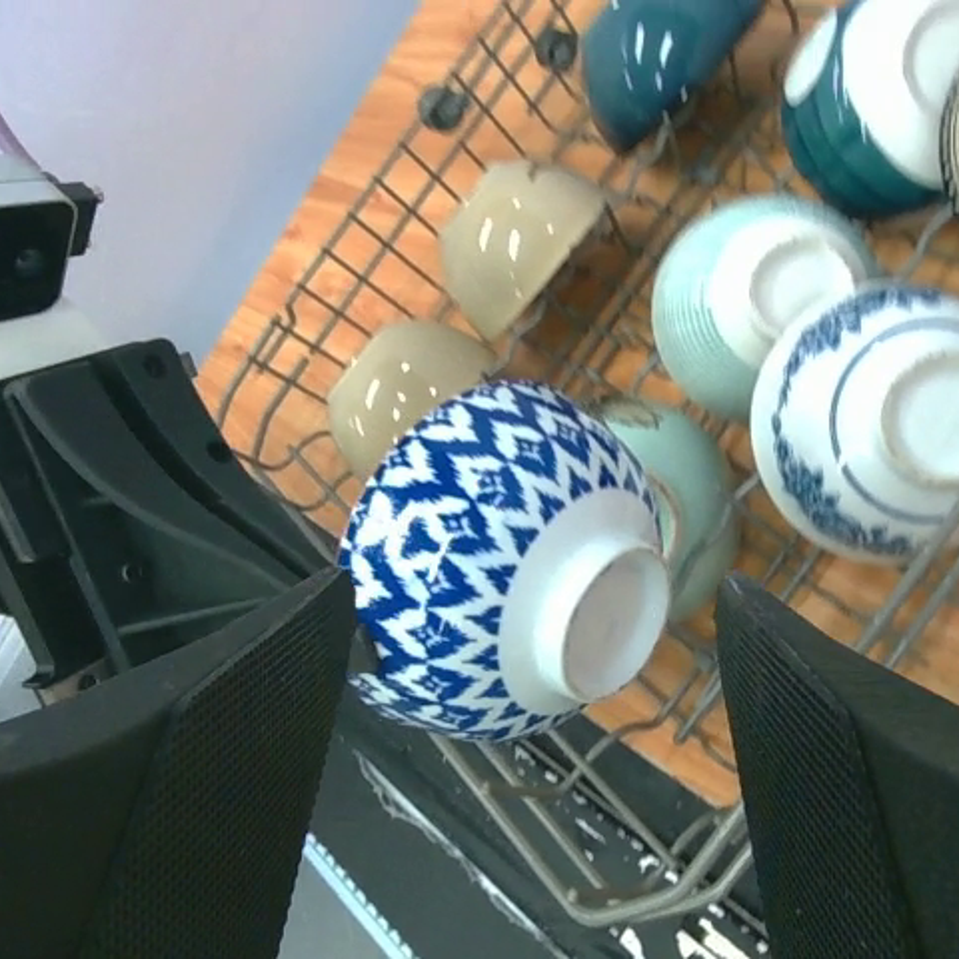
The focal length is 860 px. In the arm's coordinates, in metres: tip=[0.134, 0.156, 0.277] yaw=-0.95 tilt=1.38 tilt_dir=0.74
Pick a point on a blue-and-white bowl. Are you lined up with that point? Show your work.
Blue-and-white bowl: pixel (500, 550)
Spot straight below the gripper: (902, 778)
Offset right in the picture ≈ -0.045 m
Offset up in the picture ≈ 0.035 m
Picture right, in the arm's axes = (cos(yaw), sin(yaw)) = (cos(-0.95), sin(-0.95)) = (0.582, -0.813)
Picture up, in the arm's axes = (-sin(yaw), cos(yaw)) = (0.813, 0.582)
Move = offset right · picture right + offset up · picture up = -0.045 · (0.582, -0.813) + 0.035 · (0.813, 0.582) = (0.002, 0.057) m
Goal = tip + move = (0.134, 0.156) + (0.002, 0.057) = (0.136, 0.213) m
Length of the move = √(0.002² + 0.057²) = 0.057 m
Lined up (within 0.02 m)? 0.057 ≥ 0.02, so no
